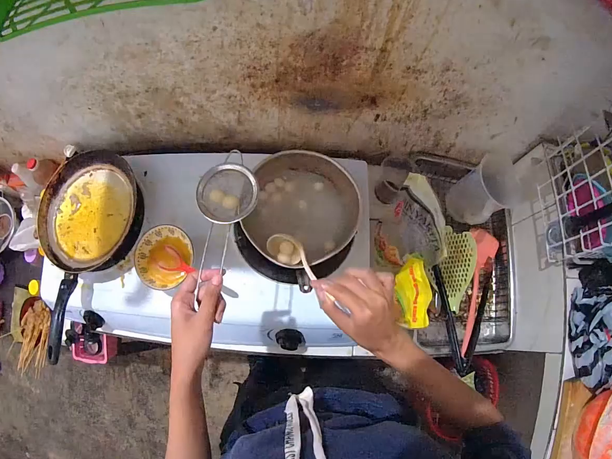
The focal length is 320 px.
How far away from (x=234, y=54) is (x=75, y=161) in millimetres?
435

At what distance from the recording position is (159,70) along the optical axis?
454 mm

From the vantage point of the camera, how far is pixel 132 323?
592mm

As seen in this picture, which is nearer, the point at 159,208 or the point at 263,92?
the point at 263,92

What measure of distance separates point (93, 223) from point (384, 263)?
620 millimetres

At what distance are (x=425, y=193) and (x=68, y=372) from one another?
5.280 feet

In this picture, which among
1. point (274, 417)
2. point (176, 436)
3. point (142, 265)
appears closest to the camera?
point (176, 436)

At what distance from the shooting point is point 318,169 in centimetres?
60.0

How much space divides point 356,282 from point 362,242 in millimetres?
265

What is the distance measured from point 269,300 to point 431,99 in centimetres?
46.9

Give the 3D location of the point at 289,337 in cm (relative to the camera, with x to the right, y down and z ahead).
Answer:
(-2.9, 19.9, 57.3)

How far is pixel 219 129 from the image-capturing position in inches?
25.45

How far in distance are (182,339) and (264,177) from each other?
0.355m

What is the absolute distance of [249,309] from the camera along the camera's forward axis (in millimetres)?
565

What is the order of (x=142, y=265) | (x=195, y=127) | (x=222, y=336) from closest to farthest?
(x=142, y=265), (x=222, y=336), (x=195, y=127)

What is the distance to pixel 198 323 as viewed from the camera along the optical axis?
0.312 metres

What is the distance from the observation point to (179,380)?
0.301 metres

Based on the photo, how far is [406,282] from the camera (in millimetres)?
529

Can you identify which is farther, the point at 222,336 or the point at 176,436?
the point at 222,336

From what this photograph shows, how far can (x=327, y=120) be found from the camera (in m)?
0.614

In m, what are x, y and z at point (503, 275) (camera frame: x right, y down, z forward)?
(0.496, 0.105, 0.690)

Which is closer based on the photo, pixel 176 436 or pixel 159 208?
pixel 176 436

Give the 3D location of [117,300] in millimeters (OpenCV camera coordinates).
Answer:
(-376, 136, 551)
